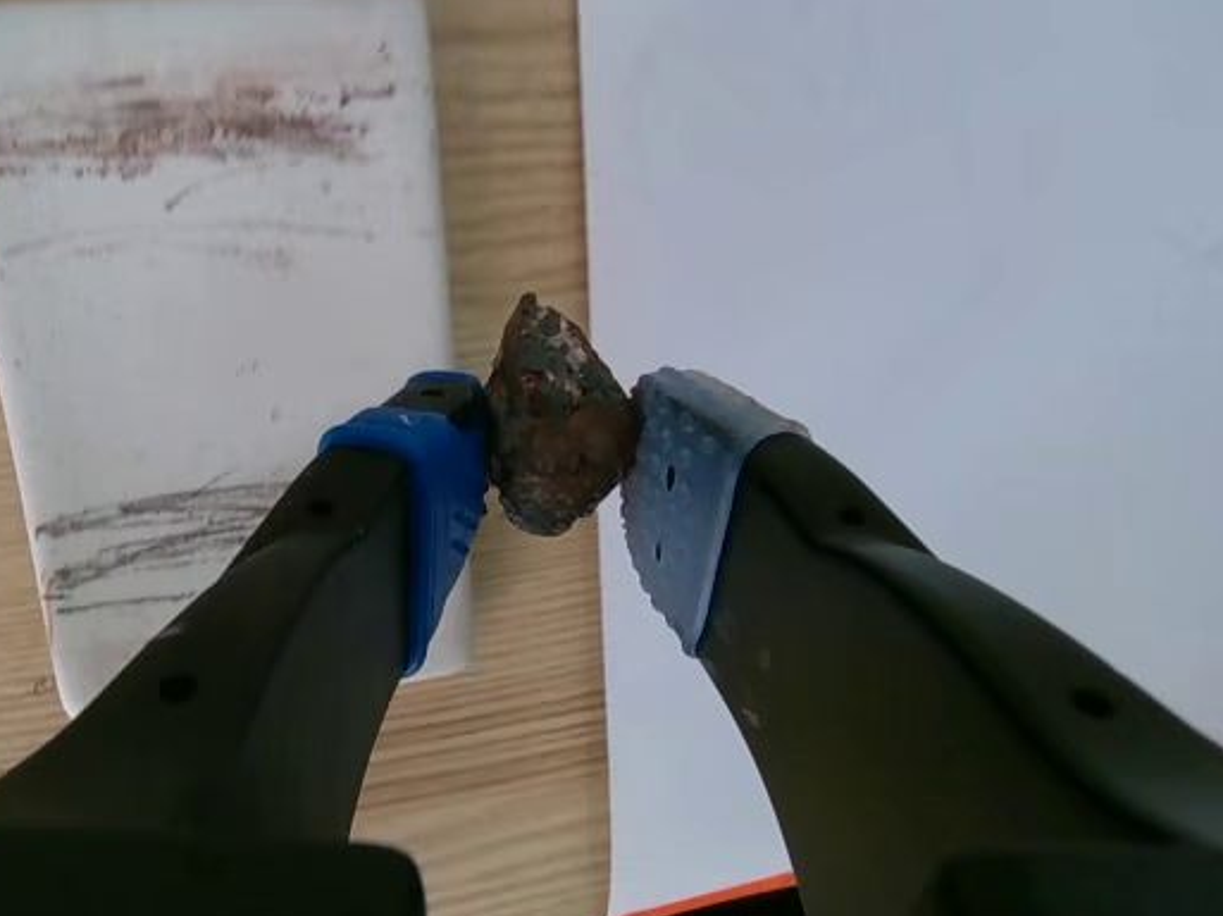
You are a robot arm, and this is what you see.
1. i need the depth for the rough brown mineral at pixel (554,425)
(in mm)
128 mm
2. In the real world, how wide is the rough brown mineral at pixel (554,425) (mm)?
20 mm
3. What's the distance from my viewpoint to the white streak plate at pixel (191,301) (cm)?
12 cm
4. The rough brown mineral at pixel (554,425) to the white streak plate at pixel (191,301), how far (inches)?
2 in
